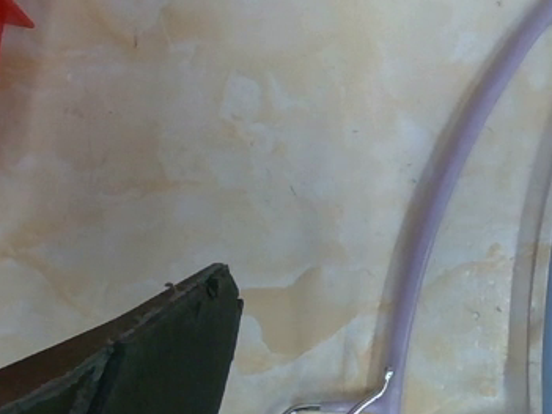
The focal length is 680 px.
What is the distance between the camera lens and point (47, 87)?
9.85 inches

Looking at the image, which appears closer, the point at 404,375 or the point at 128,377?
the point at 128,377

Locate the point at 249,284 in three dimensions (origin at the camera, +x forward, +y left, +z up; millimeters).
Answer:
(250, 8, -27)

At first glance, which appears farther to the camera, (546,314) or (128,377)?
(546,314)

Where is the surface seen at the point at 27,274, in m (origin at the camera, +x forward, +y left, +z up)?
(0.247, 0.079, -0.022)

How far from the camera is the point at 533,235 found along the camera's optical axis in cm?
25.5

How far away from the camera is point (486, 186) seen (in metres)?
0.256

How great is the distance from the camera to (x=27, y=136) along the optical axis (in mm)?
249

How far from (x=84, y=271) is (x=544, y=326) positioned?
0.163 metres

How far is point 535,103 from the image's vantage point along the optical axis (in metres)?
0.258

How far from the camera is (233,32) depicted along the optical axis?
0.254m

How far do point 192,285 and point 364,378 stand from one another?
0.436ft

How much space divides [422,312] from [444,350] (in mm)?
17

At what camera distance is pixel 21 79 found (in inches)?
9.84

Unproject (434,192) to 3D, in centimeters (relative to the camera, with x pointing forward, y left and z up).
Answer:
(25.1, -6.0, 0.5)

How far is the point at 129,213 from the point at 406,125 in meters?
0.103

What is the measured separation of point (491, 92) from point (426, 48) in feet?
0.100

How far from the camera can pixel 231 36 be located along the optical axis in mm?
254

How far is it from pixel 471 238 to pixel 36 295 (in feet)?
0.498

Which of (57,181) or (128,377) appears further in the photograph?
(57,181)

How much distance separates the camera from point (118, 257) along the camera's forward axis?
0.248m
